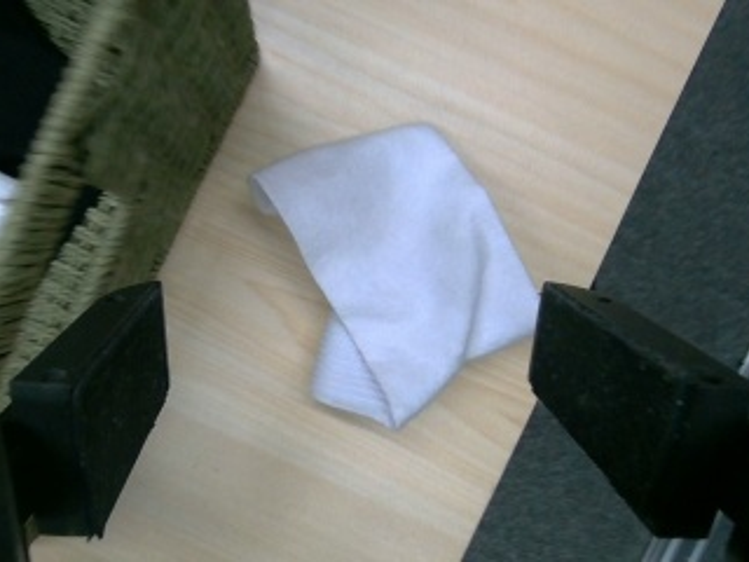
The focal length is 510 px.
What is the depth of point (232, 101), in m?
0.223
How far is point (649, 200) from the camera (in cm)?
85.4
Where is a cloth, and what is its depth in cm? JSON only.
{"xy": [378, 197], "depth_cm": 21.5}
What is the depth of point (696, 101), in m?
0.846
